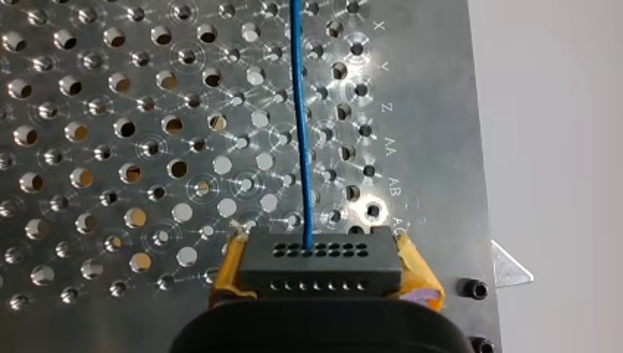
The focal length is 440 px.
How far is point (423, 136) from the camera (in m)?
0.225
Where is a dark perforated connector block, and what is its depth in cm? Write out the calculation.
Position in the image: (348, 268)
Endpoints: (243, 261), (398, 261)
Apparent span = 398 - 243 = 155 px
True span: about 4.0 cm
Depth = focal length * true span / apparent span = 440 * 4.0 / 155 = 11.4 cm
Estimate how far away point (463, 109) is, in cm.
22.9
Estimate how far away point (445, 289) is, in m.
0.227
